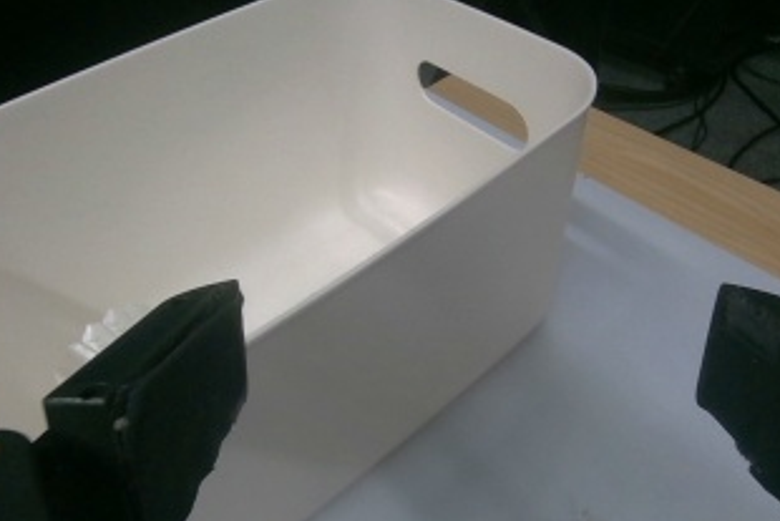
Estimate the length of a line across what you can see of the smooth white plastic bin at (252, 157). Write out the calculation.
Real span ≈ 22.4 cm
Edges: (146, 49), (329, 496)
Span in the image = √((329 - 146)² + (496 - 49)²) = 483 px
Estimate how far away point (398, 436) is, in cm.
25.6
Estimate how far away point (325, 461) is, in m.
0.220
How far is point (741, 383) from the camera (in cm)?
8.1
